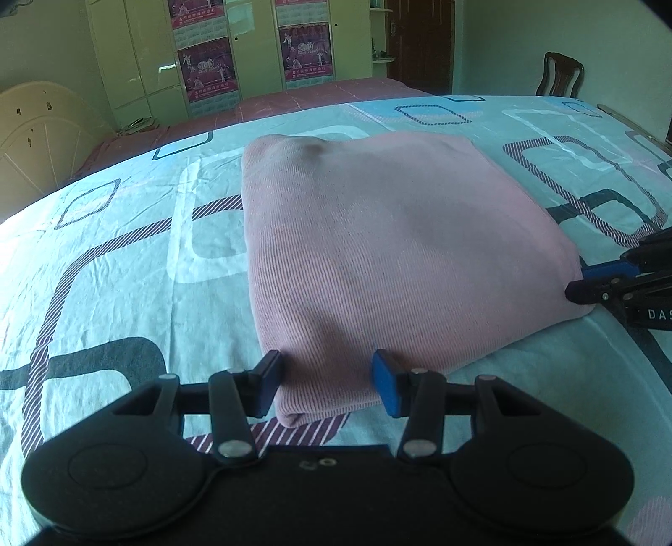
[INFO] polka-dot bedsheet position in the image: No polka-dot bedsheet in this image
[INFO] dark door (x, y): (420,42)
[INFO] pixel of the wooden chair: (561,78)
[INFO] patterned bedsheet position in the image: (126,273)
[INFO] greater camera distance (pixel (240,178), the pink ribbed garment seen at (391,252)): Pixel (240,178)
